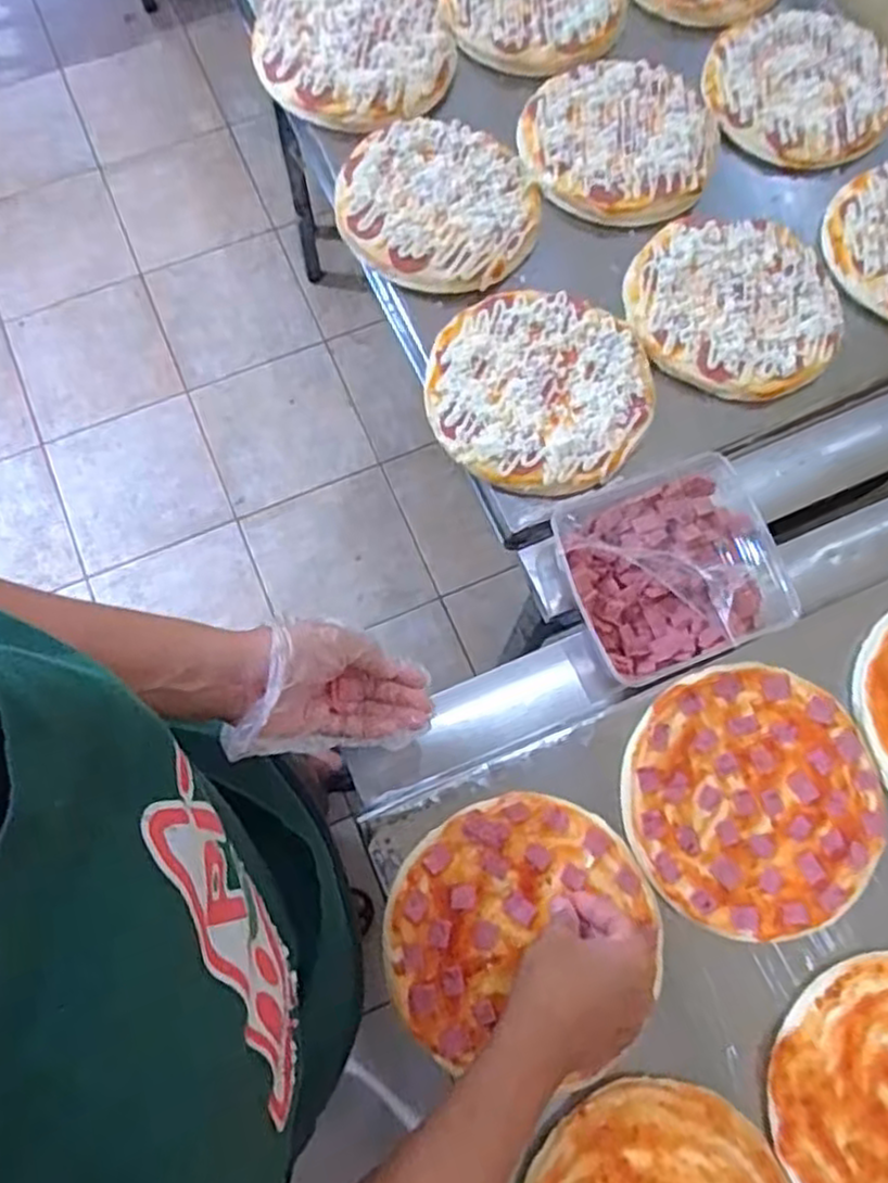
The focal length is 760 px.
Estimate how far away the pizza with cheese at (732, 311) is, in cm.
71.4
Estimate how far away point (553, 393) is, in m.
0.67
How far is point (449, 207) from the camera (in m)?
0.72
